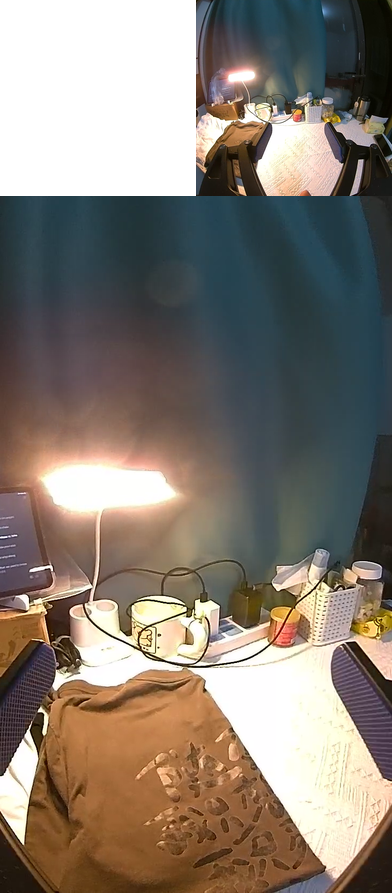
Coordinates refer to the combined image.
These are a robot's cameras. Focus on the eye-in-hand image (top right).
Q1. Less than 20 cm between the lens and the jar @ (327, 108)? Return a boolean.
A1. false

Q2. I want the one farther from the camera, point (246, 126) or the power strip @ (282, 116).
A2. the power strip @ (282, 116)

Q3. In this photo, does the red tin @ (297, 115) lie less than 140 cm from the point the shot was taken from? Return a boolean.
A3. true

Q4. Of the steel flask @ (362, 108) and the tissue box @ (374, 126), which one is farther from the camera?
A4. the steel flask

